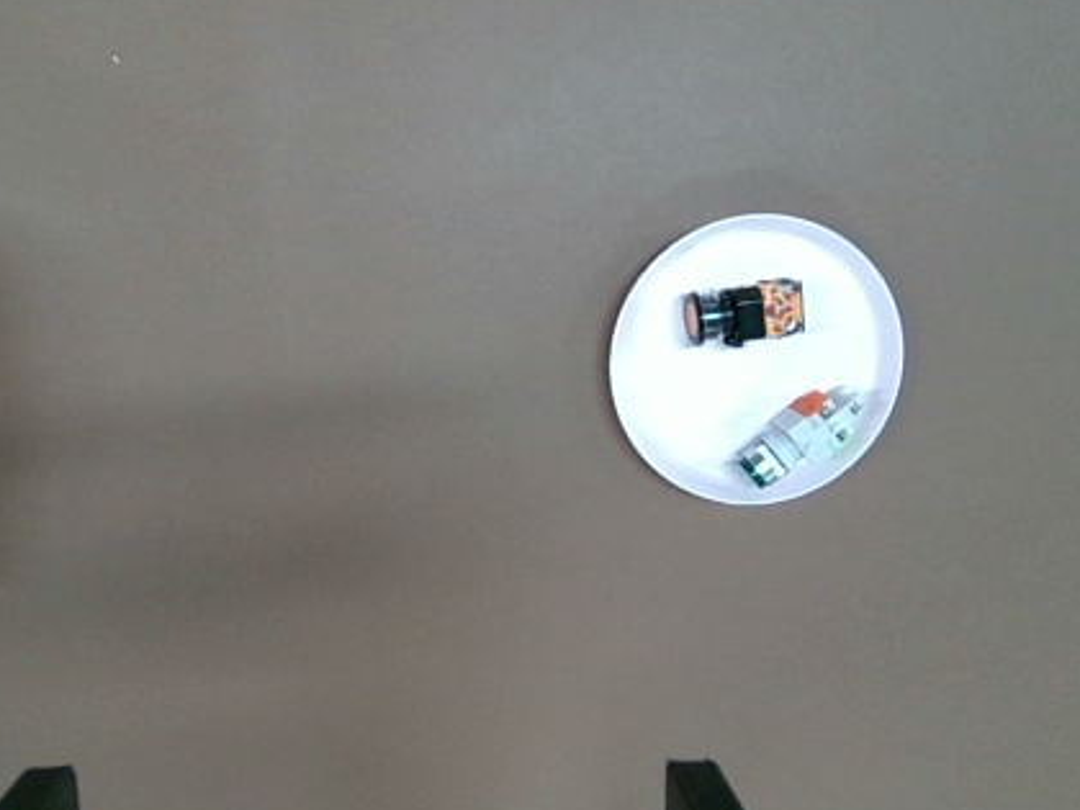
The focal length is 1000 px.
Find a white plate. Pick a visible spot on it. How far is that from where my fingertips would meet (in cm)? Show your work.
Where the fingertips would meet: at (372, 783), depth ≈ 16.4 cm
White plate: at (693, 405), depth ≈ 64.4 cm
Ahead = object depth − fingertip depth = 64.4 − 16.4 = 48.0 cm
Right of the fingertips ≈ 17.5 cm
Down from the fingertips ≈ -7.0 cm
Total distance = √(ahead² + right² + down²) = √(48.0² + 17.5² + (-7.0)²) = 51.6 cm
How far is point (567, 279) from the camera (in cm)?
63.7
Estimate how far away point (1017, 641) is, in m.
0.671
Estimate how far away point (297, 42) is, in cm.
61.6
